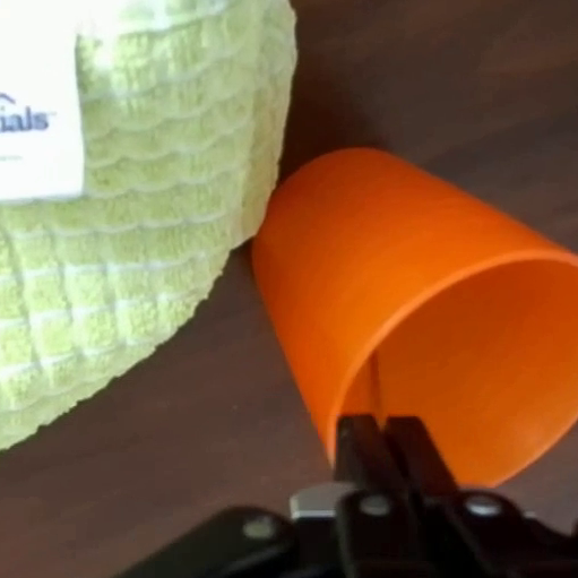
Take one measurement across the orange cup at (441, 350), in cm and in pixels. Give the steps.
True span ~ 9.7 cm
Endpoints: (251, 245), (574, 423)
Span in pixels = sqrt((574 - 251)**2 + (423 - 245)**2) = 369 px
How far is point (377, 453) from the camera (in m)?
0.150
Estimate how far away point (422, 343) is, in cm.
23.9
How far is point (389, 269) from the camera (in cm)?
17.8
